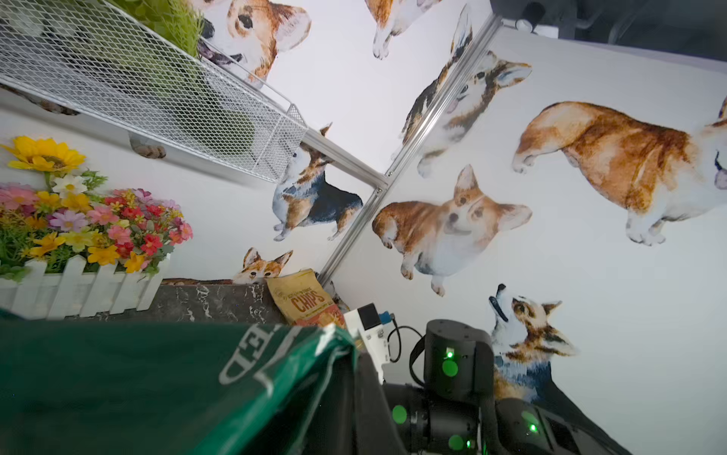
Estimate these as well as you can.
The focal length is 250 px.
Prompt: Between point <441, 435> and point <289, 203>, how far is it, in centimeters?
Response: Best guess: 54.1 centimeters.

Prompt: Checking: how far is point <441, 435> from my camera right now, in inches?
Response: It's roughly 10.6 inches from the lens.

